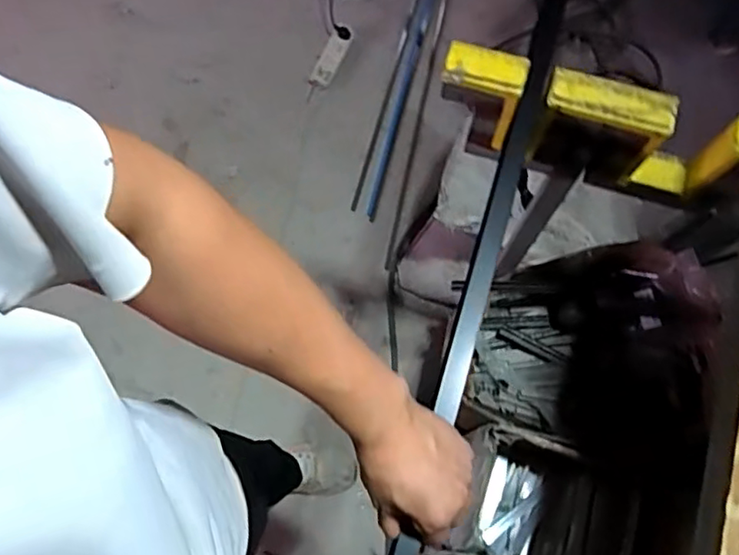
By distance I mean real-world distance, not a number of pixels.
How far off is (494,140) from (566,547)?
0.761 meters

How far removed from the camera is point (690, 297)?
41.11 inches

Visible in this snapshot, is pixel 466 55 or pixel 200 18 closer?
pixel 466 55

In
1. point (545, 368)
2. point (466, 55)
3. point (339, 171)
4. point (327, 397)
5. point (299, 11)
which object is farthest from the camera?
point (299, 11)

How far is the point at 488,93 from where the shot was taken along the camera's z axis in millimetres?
643

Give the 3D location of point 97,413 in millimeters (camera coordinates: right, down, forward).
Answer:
(-121, 61, 268)

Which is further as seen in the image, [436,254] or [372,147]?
[372,147]

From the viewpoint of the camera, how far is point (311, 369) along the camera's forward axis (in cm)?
40.3

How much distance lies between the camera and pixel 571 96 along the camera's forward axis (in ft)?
2.063

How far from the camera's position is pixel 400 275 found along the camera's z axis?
151.2 cm

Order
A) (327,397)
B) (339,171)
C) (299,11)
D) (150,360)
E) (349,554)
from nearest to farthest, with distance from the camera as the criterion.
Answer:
(327,397), (349,554), (150,360), (339,171), (299,11)

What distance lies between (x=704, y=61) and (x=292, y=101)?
119.4 cm

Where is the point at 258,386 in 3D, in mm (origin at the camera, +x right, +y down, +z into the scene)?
(-263, 259, 1432)

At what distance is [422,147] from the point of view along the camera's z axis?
1.643 metres

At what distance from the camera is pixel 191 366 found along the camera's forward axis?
4.819ft

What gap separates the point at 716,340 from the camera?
102.8 centimetres

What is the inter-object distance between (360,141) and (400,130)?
112mm

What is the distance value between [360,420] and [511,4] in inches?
73.45

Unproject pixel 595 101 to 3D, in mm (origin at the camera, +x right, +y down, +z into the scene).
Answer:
(229, -178, 627)

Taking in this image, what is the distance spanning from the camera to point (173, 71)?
175.9cm

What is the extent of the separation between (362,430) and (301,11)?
5.362 ft

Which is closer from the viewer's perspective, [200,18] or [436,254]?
[436,254]

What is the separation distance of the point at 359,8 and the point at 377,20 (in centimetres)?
6.1
